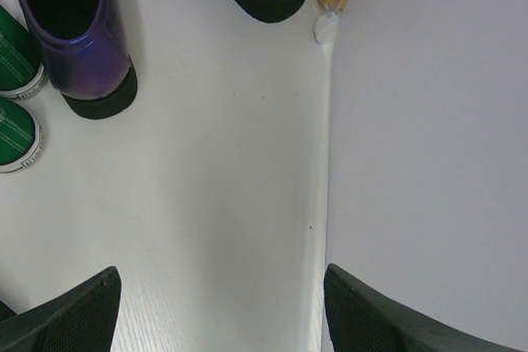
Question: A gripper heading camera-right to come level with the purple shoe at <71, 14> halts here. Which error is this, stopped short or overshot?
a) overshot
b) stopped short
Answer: a) overshot

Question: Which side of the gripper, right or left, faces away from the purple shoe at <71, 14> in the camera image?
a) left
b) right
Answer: b) right

